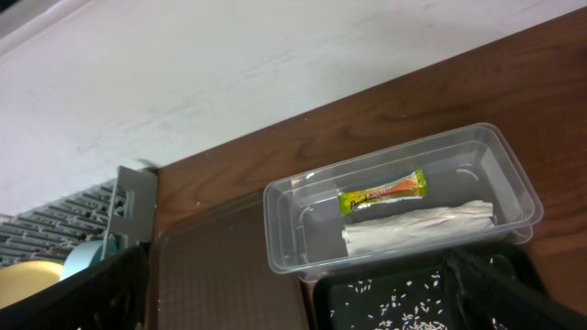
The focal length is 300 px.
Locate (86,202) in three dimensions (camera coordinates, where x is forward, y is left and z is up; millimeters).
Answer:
(667, 462, -87)

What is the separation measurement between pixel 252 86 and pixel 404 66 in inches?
10.99

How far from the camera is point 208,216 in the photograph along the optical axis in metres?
0.596

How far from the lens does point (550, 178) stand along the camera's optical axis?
40.0 cm

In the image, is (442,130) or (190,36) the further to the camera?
(442,130)

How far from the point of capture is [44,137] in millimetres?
577

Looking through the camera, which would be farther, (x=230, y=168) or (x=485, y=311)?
(x=230, y=168)

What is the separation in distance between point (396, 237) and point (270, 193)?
0.192 meters

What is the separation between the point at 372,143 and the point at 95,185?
26.44 inches

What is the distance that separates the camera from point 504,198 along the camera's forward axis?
0.377 m

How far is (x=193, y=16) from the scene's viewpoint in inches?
16.33

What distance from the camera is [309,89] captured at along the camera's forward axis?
1.841ft

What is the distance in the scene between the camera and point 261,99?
565 millimetres

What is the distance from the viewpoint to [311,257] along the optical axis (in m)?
0.476

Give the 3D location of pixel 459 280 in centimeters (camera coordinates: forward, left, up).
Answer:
(8.2, -4.7, -3.2)

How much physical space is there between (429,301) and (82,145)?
687 millimetres

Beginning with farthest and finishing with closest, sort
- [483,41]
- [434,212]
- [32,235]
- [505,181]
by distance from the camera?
[32,235] → [483,41] → [434,212] → [505,181]

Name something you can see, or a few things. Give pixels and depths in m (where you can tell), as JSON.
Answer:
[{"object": "clear tub", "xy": [293, 228]}, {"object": "green-and-yellow wrapper", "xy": [383, 192], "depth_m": 0.449}]
